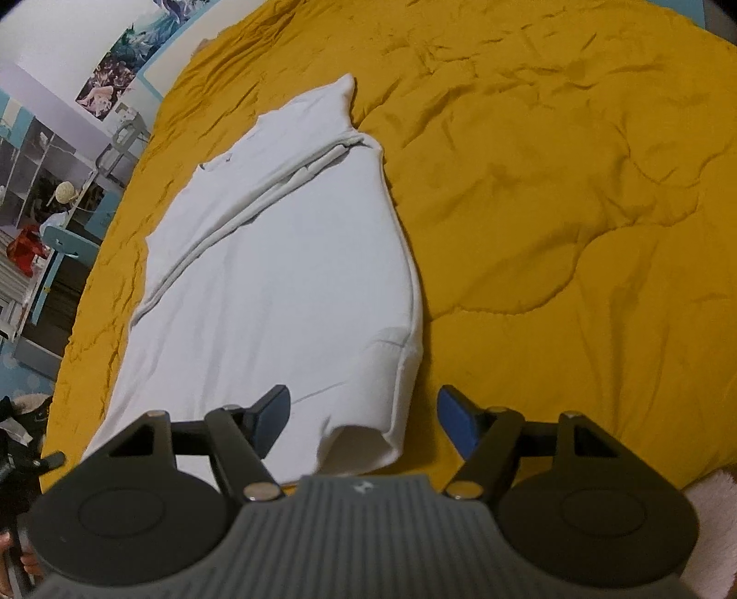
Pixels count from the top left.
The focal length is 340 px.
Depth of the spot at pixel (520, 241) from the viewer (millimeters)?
Its depth is about 181 millimeters.
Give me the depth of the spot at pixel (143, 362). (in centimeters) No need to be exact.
Roughly 39 centimeters from the viewpoint.
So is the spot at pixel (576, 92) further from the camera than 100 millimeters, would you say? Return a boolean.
True
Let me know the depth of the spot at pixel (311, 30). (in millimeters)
Maybe 850 millimeters.
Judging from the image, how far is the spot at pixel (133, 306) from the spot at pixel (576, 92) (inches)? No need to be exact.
They're about 27 inches apart.
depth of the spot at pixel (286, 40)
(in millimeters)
The spot at pixel (286, 40) sits about 952 millimeters away.
